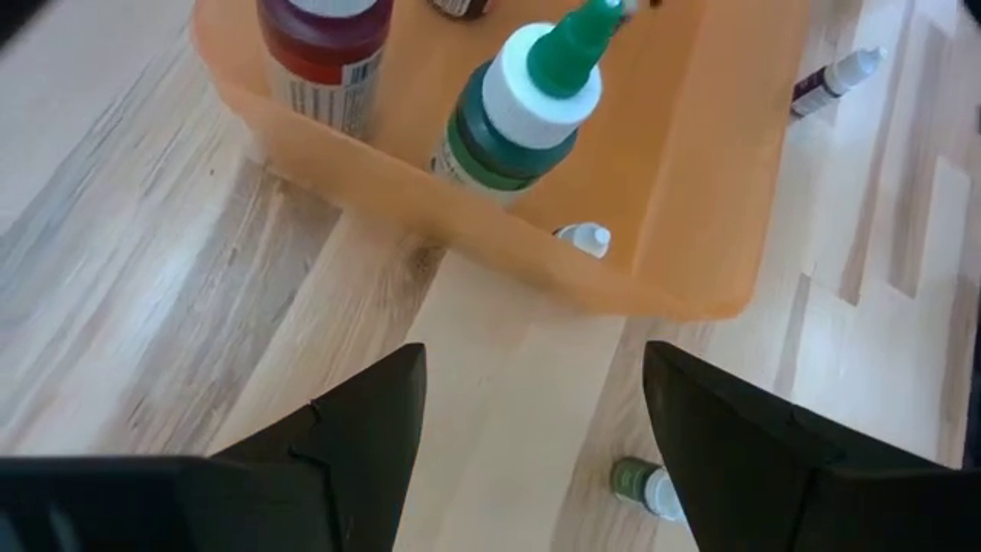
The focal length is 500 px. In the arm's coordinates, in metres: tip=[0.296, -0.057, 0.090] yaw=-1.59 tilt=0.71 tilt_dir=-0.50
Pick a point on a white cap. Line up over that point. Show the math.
White cap: pixel (537, 120)
Spot straight below the gripper: (432, 390)
Gap right in the image: about -0.002 m
Gap up in the image: about 0.058 m
Image right, in the arm's axes = (cos(yaw), sin(yaw)) = (cos(-1.59), sin(-1.59)) = (-0.019, -1.000)
Image up, in the arm's axes = (-sin(yaw), cos(yaw)) = (1.000, -0.019)
Move = gap right * image right + gap up * image up = -0.002 * (-0.019, -1.000) + 0.058 * (1.000, -0.019) = (0.058, 0.001) m
Target = tip + move = (0.296, -0.057) + (0.058, 0.001) = (0.354, -0.056) m
Distance to move = sqrt(0.058^2 + 0.001^2) = 0.058 m
Lined up to begin with (within 0.02 m)? 0.058 >= 0.02, so no
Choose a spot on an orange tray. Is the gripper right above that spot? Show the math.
Orange tray: pixel (666, 175)
Spot straight below the gripper: (432, 390)
Gap right in the image: about 0.113 m
Gap up in the image: about 0.106 m
Image right, in the arm's axes = (cos(yaw), sin(yaw)) = (cos(-1.59), sin(-1.59)) = (-0.019, -1.000)
Image up, in the arm's axes = (-sin(yaw), cos(yaw)) = (1.000, -0.019)
Move = gap right * image right + gap up * image up = 0.113 * (-0.019, -1.000) + 0.106 * (1.000, -0.019) = (0.104, -0.115) m
Target = tip + move = (0.296, -0.057) + (0.104, -0.115) = (0.400, -0.172) m
Distance to move = sqrt(0.104^2 + (-0.115)^2) = 0.155 m
Lined up (within 0.02 m)? 0.155 >= 0.02, so no
